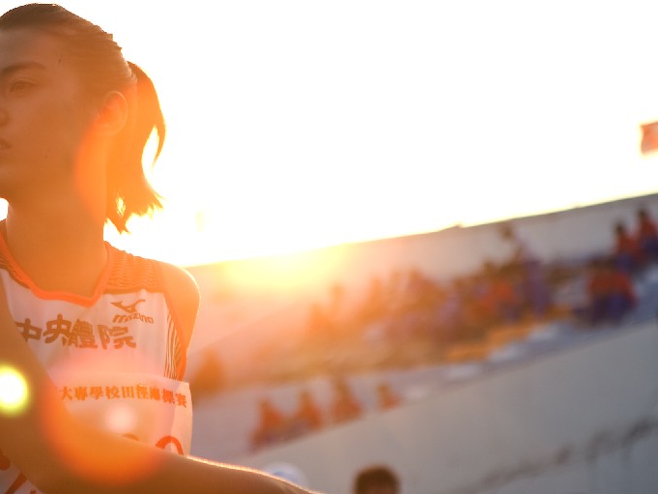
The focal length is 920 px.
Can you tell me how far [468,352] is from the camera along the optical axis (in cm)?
1403

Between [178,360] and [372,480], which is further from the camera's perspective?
[372,480]

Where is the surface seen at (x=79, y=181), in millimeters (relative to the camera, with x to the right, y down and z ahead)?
(-425, -112, 1565)

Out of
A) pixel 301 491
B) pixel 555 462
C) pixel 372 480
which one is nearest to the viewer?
pixel 301 491

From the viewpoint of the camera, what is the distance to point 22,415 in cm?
123

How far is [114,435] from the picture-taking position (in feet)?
4.12

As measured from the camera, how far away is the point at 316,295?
19201mm

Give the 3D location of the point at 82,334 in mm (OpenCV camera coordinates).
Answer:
(-403, 142, 1502)

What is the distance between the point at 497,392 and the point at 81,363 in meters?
11.7

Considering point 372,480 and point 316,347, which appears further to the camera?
point 316,347

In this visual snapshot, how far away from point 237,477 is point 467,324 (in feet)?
42.6

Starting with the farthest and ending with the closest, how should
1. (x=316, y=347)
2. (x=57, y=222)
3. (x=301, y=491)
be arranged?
(x=316, y=347) → (x=57, y=222) → (x=301, y=491)

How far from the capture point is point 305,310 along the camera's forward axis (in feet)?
62.2

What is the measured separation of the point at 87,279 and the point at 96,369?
190 millimetres

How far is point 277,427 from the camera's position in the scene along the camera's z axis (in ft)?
48.3

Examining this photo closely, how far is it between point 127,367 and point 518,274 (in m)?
14.7

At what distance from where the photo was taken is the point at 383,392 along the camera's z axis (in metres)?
14.3

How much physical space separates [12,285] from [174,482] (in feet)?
1.49

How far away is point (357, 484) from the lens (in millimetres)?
6659

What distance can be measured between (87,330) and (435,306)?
43.9 ft

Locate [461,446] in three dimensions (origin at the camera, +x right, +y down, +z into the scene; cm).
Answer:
(179, 269, 1248)

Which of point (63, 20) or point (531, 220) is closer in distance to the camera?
point (63, 20)

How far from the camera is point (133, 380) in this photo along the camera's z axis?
59.3 inches
